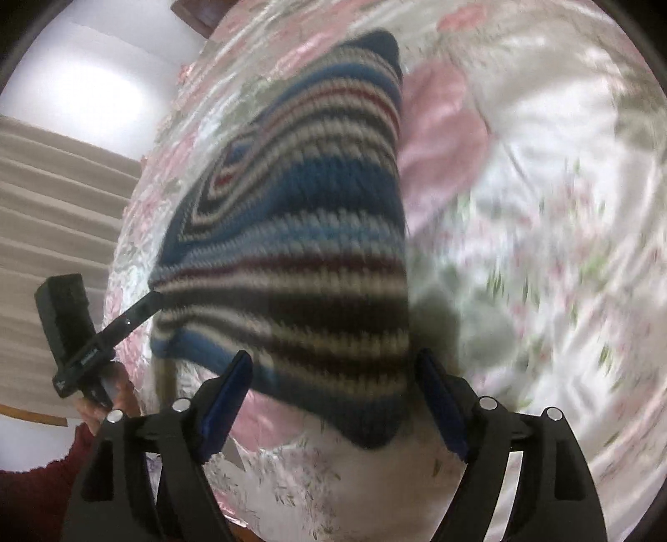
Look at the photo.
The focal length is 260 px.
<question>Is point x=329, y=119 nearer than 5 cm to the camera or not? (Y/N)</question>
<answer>N</answer>
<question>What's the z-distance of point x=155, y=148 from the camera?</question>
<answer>76.2 cm</answer>
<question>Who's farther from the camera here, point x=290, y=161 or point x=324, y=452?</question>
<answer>point x=324, y=452</answer>
